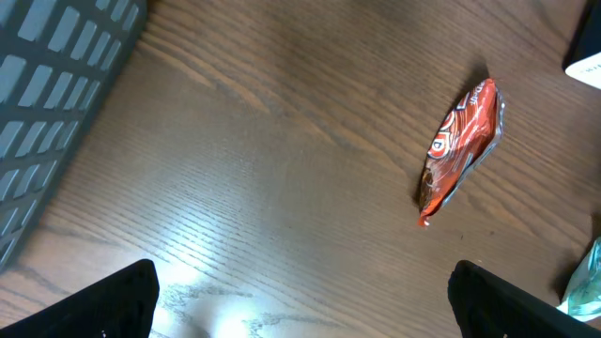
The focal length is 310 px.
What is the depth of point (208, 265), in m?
0.32
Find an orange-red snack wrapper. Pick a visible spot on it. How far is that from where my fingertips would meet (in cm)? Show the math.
Where the fingertips would meet: pixel (299, 277), depth ≈ 9.5 cm
Orange-red snack wrapper: pixel (470, 131), depth ≈ 31.3 cm
Forward = object depth - fingertip depth = 31.3 - 9.5 = 21.8 cm
Right of the fingertips ≈ 17.4 cm
Down from the fingertips ≈ -7.3 cm
Distance = sqrt(forward^2 + right^2 + down^2) = sqrt(21.8^2 + 17.4^2 + (-7.3)^2) = 28.8 cm
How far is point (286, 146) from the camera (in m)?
0.32
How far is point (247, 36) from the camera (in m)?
0.30
